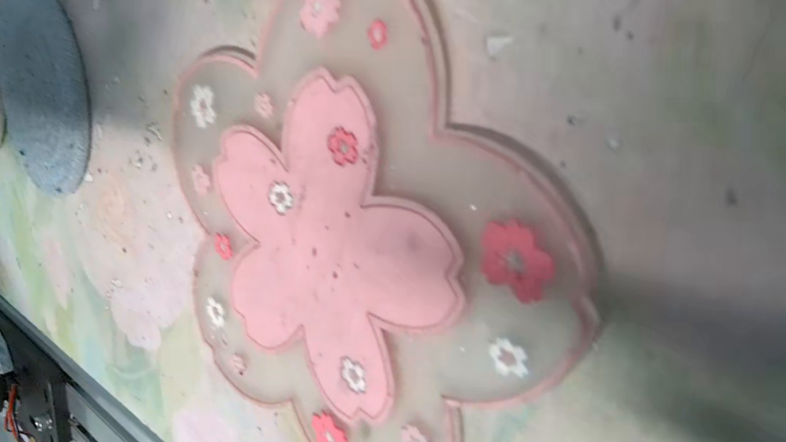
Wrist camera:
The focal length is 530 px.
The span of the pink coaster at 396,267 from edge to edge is 13.8 cm.
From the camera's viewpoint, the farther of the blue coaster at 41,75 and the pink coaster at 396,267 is the blue coaster.
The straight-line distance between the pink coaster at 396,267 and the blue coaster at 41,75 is 22.1 cm.
